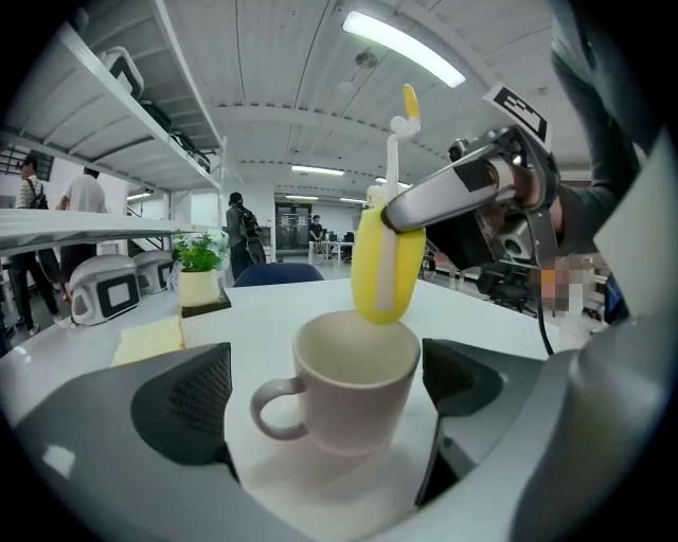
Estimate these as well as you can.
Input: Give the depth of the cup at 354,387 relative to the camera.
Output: 64 mm.
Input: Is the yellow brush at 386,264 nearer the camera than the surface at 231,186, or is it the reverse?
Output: Looks like the yellow brush at 386,264.
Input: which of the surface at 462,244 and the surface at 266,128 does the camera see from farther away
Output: That's the surface at 266,128.
